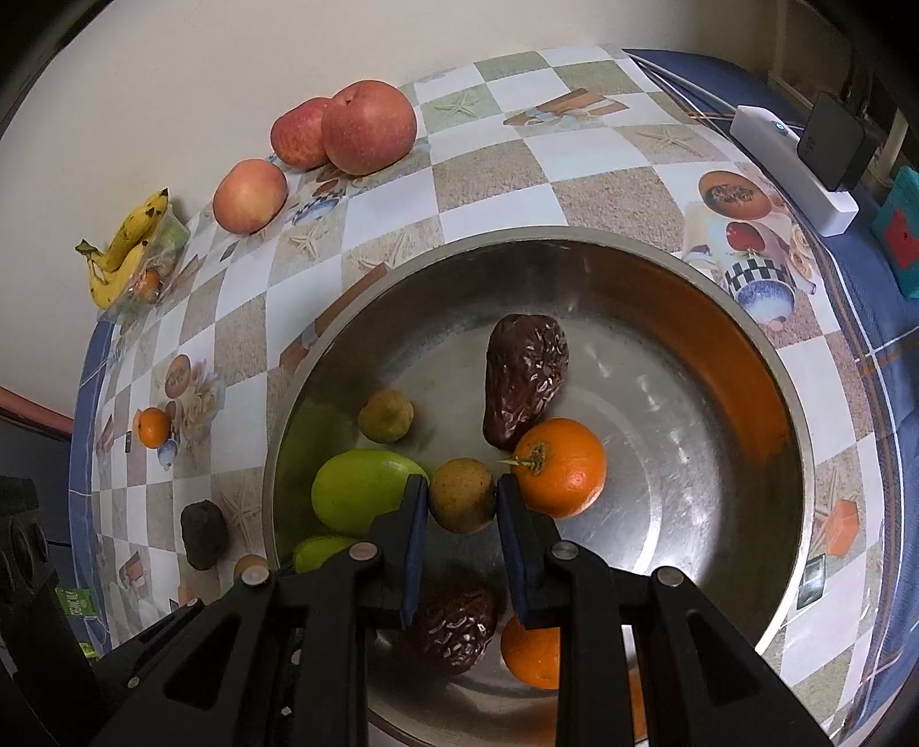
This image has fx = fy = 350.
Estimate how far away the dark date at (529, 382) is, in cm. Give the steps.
True size ≈ 3.1 cm
Opposite edges: (485, 380), (561, 384)
Apparent size = √((561 - 485)² + (384 - 380)²) = 76 px
Depth = focal length × true size / apparent size = 350 × 3.1 / 76 = 14.3 cm
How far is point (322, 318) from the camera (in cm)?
20.2
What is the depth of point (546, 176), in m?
0.17
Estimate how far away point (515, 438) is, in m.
0.14
